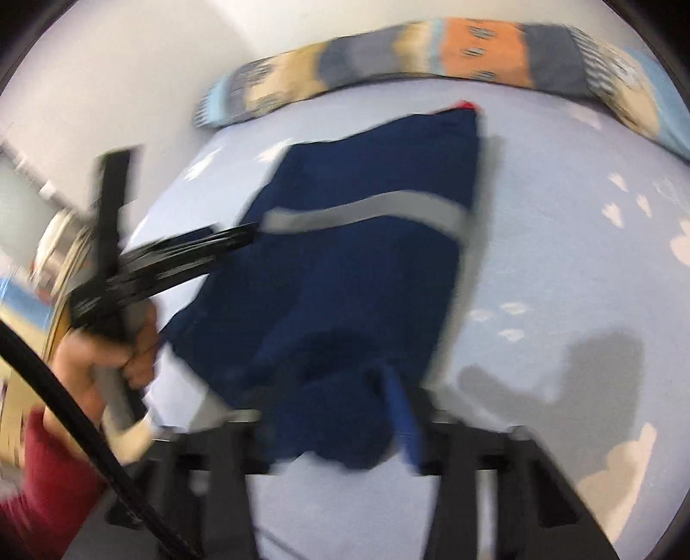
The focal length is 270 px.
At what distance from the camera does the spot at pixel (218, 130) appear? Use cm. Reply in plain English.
86.2 cm from the camera.
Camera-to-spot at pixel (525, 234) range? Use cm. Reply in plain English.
Roughly 19.5 cm from the viewpoint.
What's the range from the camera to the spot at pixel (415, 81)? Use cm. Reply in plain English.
42.1 cm or so.
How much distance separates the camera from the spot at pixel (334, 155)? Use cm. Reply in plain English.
27.1 cm, roughly.
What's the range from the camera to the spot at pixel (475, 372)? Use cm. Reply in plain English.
The camera is 16.8 cm from the spot at pixel (475, 372).
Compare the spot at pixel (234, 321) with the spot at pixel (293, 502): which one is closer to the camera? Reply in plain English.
Should be the spot at pixel (293, 502).
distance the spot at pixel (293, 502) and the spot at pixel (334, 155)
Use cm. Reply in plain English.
Close to 34.8 cm.
